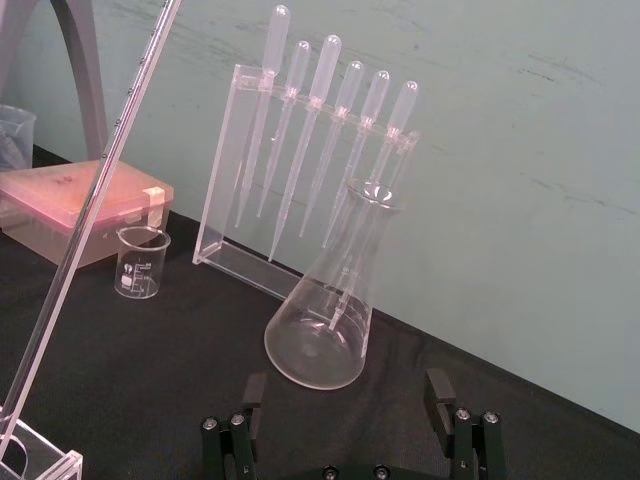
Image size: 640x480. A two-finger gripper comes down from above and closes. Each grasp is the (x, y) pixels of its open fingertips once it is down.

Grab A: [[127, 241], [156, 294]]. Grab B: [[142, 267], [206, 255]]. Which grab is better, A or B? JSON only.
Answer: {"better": "A", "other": "blocked"}

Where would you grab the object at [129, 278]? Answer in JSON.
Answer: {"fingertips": [[100, 262], [178, 269]]}

